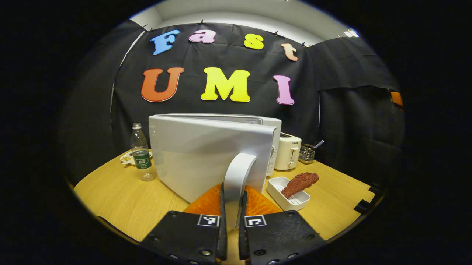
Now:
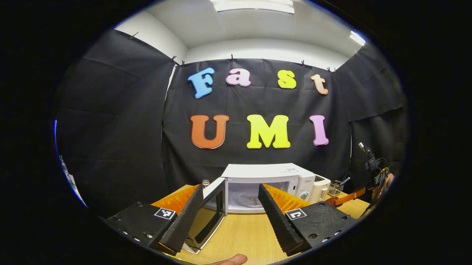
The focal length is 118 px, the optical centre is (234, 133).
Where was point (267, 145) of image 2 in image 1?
[223, 97]
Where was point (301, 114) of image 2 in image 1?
[265, 72]
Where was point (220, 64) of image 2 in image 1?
[187, 27]
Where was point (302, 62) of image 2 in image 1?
[275, 32]
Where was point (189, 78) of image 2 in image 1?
[152, 39]
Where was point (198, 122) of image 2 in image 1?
[151, 76]
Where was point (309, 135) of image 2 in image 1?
[272, 93]
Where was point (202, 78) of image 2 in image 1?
[165, 38]
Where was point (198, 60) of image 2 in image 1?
[167, 25]
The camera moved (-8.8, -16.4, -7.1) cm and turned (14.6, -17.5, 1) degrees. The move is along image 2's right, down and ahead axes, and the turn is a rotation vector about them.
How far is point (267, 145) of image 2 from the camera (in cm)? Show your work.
Same point in image 1: (223, 97)
Lens distortion: too large to triangulate
Depth by eye: about 86.8 cm
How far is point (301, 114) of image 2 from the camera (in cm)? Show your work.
Same point in image 1: (265, 72)
Lens distortion: too large to triangulate
Depth by eye: about 87.2 cm
